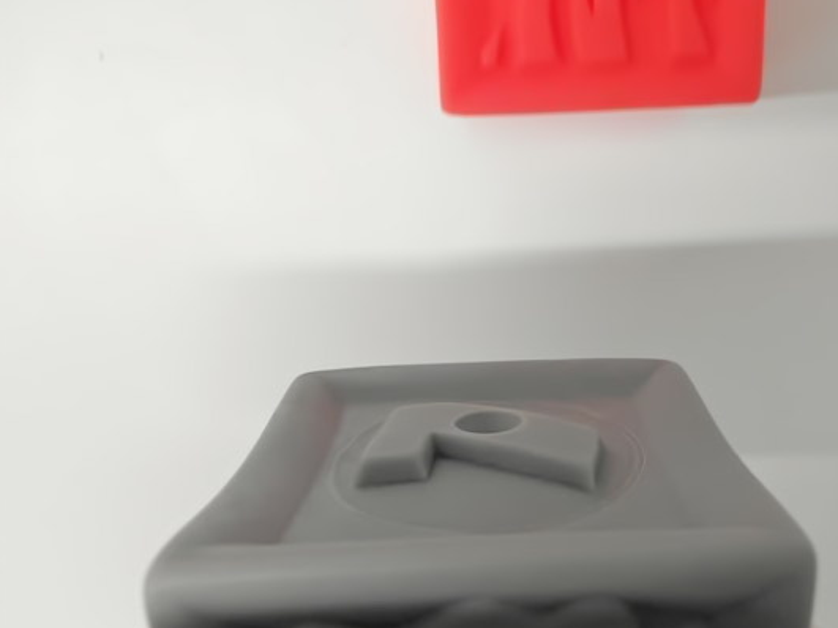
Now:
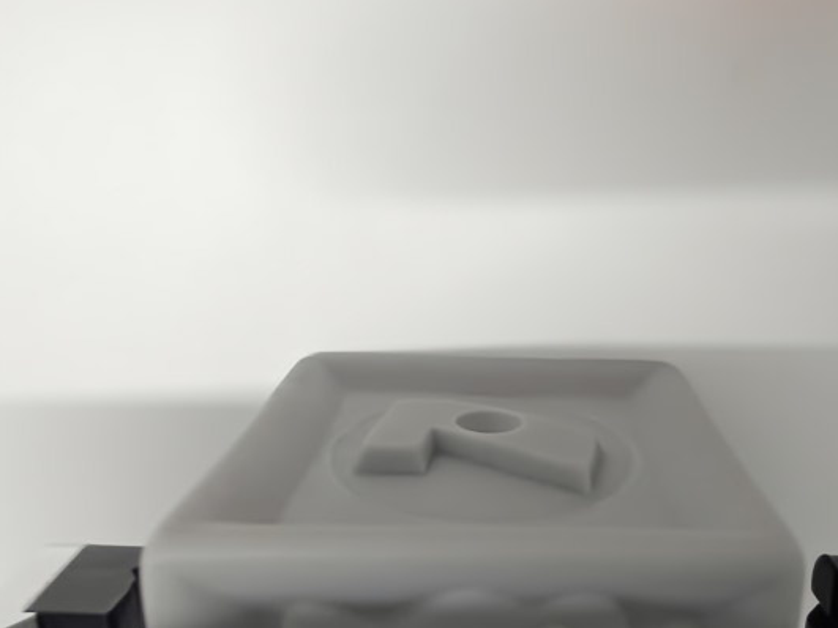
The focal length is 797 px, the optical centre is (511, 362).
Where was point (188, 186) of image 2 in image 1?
[315, 316]
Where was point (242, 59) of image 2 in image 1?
[346, 252]
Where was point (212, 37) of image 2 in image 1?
[331, 241]
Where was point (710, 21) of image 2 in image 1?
[591, 234]
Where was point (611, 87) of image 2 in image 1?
[540, 266]
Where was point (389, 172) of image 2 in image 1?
[422, 309]
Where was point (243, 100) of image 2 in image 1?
[346, 272]
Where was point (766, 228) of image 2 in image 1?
[626, 338]
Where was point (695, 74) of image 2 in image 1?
[584, 260]
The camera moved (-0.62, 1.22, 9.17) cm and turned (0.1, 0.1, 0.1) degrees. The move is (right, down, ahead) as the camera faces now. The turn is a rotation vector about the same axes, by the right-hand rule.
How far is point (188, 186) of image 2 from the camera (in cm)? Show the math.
In image 1: (315, 316)
Lens distortion: small
With the camera's turn undone = (315, 316) rotated by (-0.1, -0.1, -0.1) degrees = (313, 318)
Disparity in y = 318 - 186 = 132 px
Pixels from centre = 318 - 362 = -44 px
Depth = (focal length * move down - pixels from centre * move ahead) / disparity = (797 * 1.22 - (-44) * 9.17) / 132 = (972.34 - (-403.48)) / 132 = 1375.82 / 132 = 10.4 cm
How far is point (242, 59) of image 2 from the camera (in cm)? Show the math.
In image 1: (346, 252)
Lens distortion: small
With the camera's turn undone = (346, 252) rotated by (-0.1, -0.1, -0.1) degrees = (344, 254)
Disparity in y = 254 - 59 = 195 px
Pixels from centre = 254 - 362 = -108 px
Depth = (focal length * move down - pixels from centre * move ahead) / disparity = (797 * 1.22 - (-108) * 9.17) / 195 = (972.34 - (-990.36)) / 195 = 1962.7 / 195 = 10.1 cm
